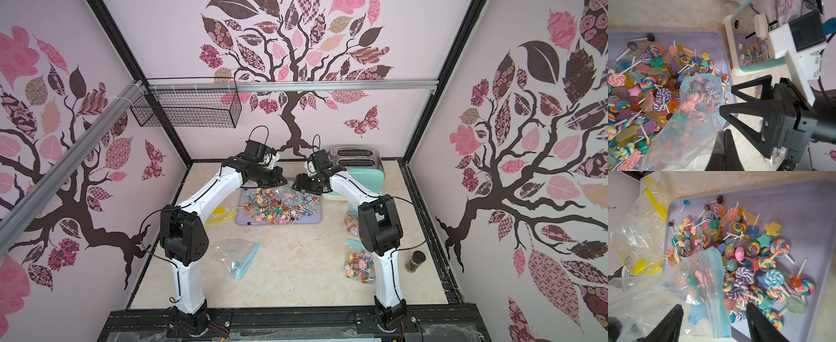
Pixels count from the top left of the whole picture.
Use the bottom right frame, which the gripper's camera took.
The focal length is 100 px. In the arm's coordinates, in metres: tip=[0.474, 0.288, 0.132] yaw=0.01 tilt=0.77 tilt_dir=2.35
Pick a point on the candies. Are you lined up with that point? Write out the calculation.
Candies: pixel (739, 254)
Where the gripper would land if lowered straight down: (741, 290)
Offset right in the picture ≈ -0.003 m
Offset up in the picture ≈ 0.056 m
Picture right, in the arm's axes = (cos(yaw), sin(yaw)) = (cos(0.01), sin(0.01)) = (1.000, 0.010)
Picture up, in the arm's axes = (-sin(yaw), cos(yaw)) = (-0.010, 1.000)
Move = offset right × picture right + offset up × picture up = -0.003 × (1.000, 0.010) + 0.056 × (-0.010, 1.000) = (-0.004, 0.056) m
New position = tip + move = (0.474, 0.288) + (-0.004, 0.056) = (0.470, 0.344) m
Length of the move = √((-0.004)² + 0.056²) = 0.056 m
Lined up (within 0.02 m)? 0.056 ≥ 0.02, so no
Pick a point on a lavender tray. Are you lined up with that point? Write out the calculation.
Lavender tray: pixel (803, 208)
Where the gripper would land if lowered straight down: (741, 290)
Offset right in the picture ≈ 0.085 m
Offset up in the picture ≈ 0.119 m
Picture right, in the arm's axes = (cos(yaw), sin(yaw)) = (cos(0.01), sin(0.01)) = (1.000, 0.010)
Picture up, in the arm's axes = (-sin(yaw), cos(yaw)) = (-0.010, 1.000)
Move = offset right × picture right + offset up × picture up = 0.085 × (1.000, 0.010) + 0.119 × (-0.010, 1.000) = (0.084, 0.120) m
New position = tip + move = (0.474, 0.288) + (0.084, 0.120) = (0.558, 0.408) m
Length of the move = √(0.084² + 0.120²) = 0.146 m
Lined up (within 0.02 m)? 0.146 ≥ 0.02, so no
